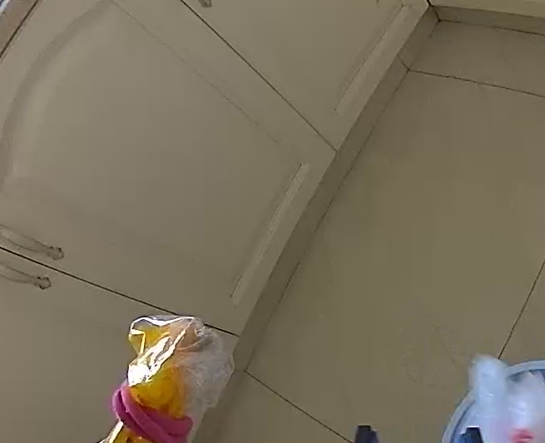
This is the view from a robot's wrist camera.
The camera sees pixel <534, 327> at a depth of 752mm.
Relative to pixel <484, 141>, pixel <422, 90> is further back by 152mm.
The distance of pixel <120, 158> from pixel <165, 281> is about 231mm.
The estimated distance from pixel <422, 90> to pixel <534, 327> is 604mm.
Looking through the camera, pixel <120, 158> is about 738mm away.
